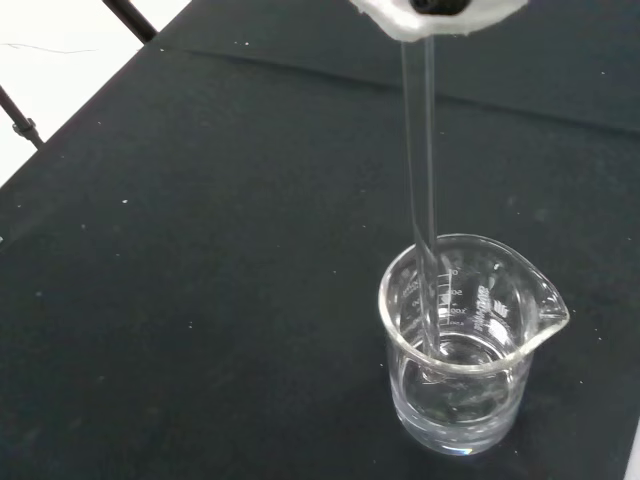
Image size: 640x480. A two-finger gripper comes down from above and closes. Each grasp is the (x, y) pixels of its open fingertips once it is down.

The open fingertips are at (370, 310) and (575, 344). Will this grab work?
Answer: Yes

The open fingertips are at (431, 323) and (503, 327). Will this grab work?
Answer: No

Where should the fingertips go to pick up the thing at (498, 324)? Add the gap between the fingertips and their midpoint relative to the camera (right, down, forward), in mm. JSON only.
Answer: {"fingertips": [[369, 317], [575, 345]], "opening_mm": 90, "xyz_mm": [65, 41, 276]}

